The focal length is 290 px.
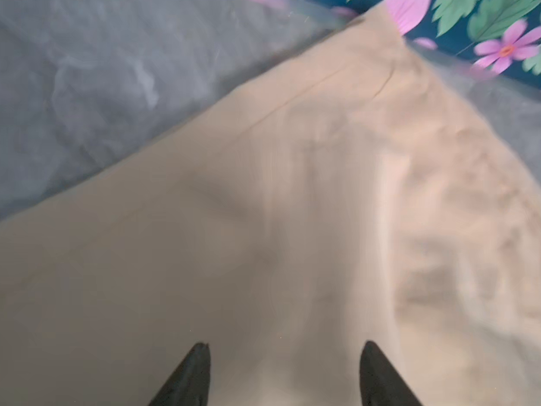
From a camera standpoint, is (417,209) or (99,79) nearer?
(99,79)

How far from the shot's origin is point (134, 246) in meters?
0.136

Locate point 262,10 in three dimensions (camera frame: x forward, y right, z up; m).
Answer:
(0.190, -0.005, 0.121)

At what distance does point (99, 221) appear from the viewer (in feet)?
0.440

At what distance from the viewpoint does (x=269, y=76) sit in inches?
7.02

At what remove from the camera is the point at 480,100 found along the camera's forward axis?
23.9 centimetres

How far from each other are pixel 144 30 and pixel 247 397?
18.4cm

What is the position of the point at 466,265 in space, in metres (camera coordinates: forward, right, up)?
(0.184, 0.130, -0.038)

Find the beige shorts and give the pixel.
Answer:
(293, 223)

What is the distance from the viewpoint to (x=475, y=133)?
0.225 meters

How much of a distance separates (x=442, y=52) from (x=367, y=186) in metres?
0.186

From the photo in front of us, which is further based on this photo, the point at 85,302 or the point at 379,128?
the point at 379,128

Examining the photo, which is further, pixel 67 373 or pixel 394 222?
pixel 394 222

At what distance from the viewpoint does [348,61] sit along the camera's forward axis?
201 millimetres

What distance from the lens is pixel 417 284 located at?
6.68 inches

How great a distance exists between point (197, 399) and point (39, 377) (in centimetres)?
8.3

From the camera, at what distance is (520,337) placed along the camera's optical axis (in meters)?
0.183
